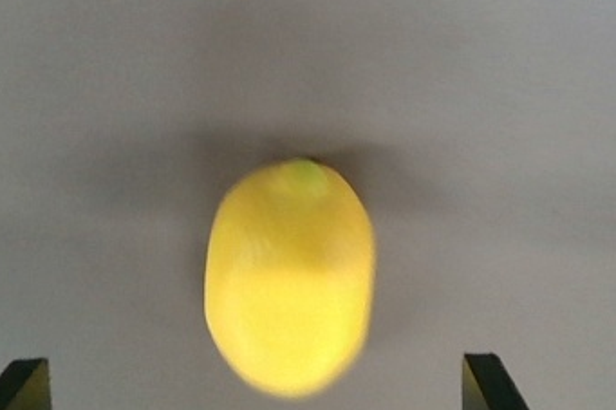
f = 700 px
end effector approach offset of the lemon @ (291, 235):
6.8 cm
